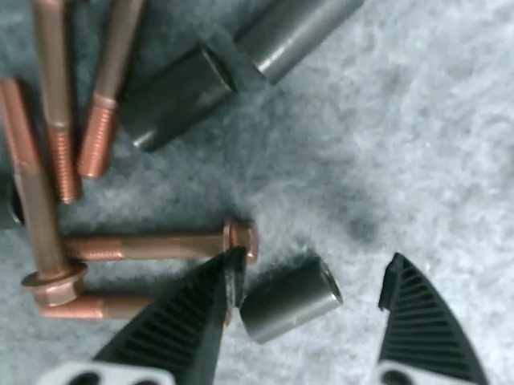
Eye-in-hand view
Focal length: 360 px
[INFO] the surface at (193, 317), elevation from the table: 3.9 centimeters.
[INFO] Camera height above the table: 11.2 centimeters.
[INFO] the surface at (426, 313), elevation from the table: 3.6 centimeters.
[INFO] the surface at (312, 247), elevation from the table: 0.0 centimeters.
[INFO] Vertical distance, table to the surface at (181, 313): 3.9 centimeters.
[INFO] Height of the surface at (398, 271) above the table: 2.0 centimeters.
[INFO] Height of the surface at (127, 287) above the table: 0.0 centimeters.
